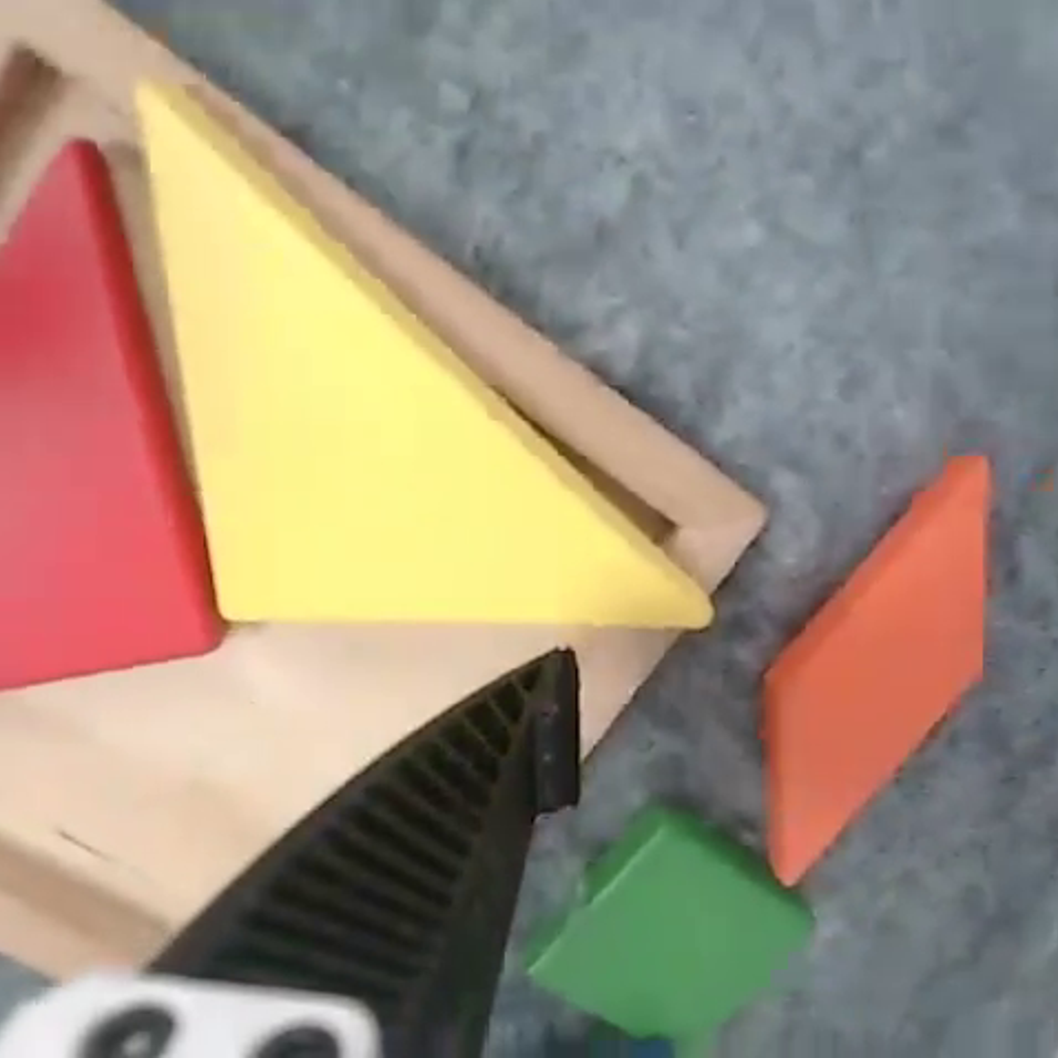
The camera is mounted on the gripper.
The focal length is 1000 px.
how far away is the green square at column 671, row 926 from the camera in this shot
167 mm
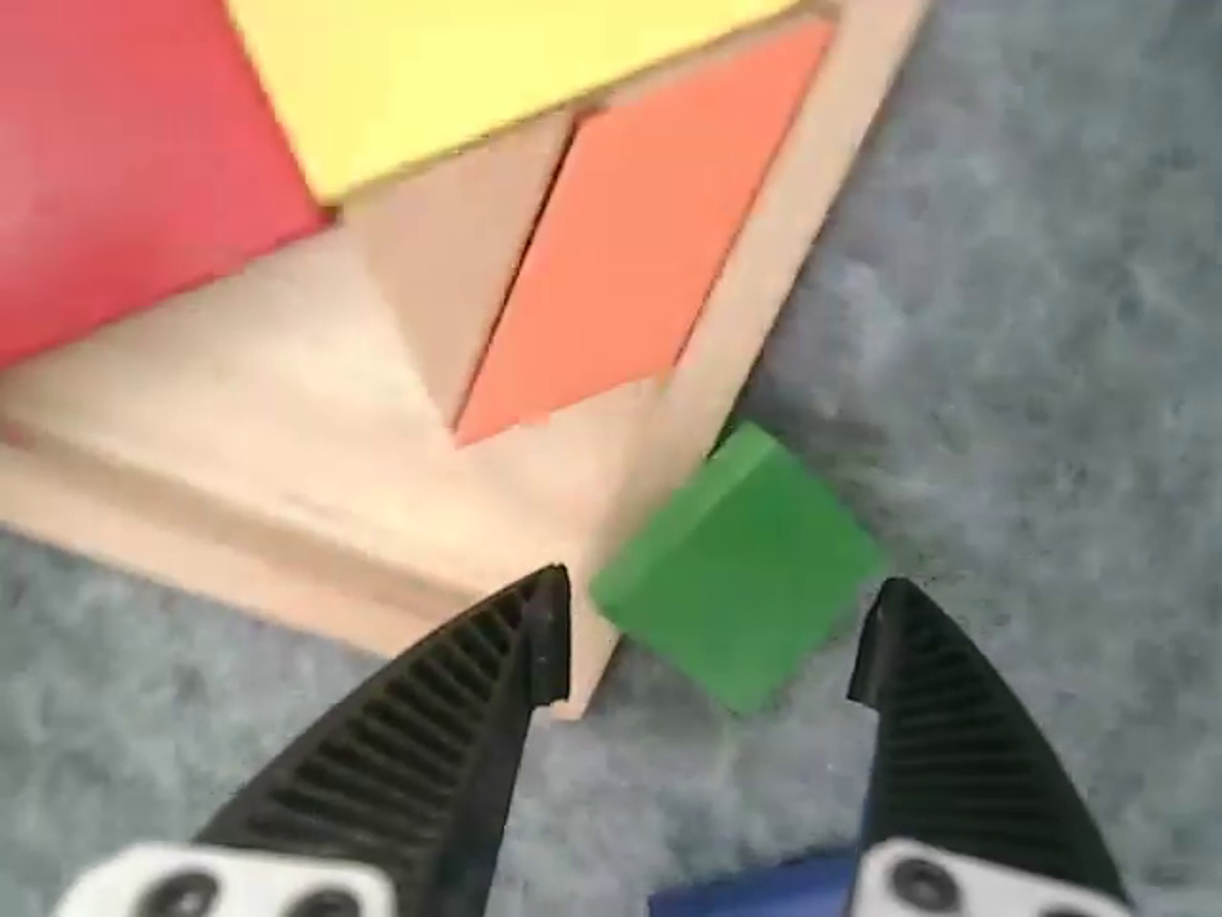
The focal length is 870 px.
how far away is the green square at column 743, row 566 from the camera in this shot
133 mm
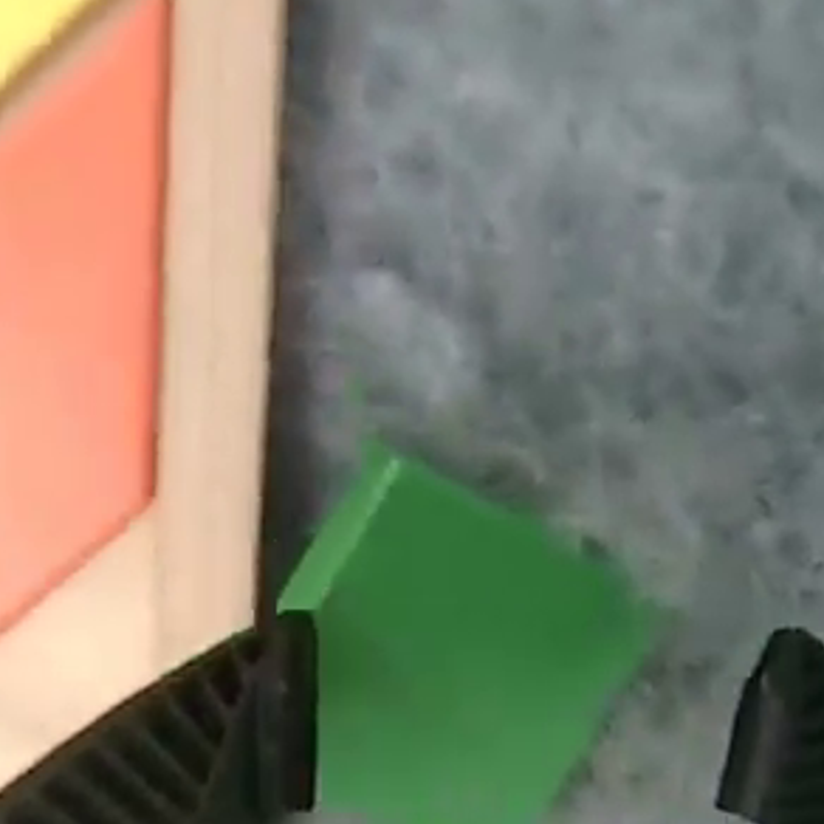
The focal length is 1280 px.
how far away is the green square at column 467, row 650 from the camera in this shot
131 mm
